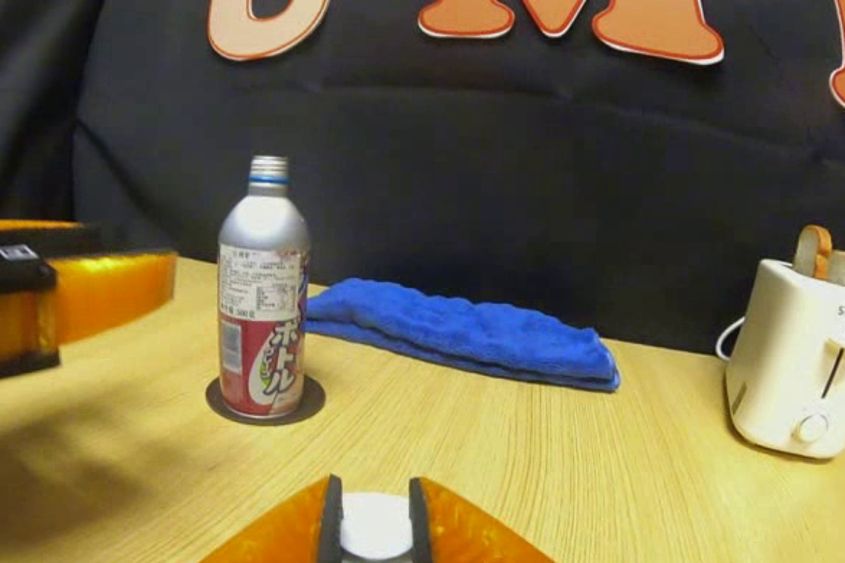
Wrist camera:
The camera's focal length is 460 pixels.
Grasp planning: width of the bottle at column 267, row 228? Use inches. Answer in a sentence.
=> I'd say 2.3 inches.
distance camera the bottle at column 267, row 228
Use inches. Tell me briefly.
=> Maybe 11.0 inches.
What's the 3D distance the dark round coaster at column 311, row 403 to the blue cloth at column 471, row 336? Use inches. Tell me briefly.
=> About 7.5 inches apart.
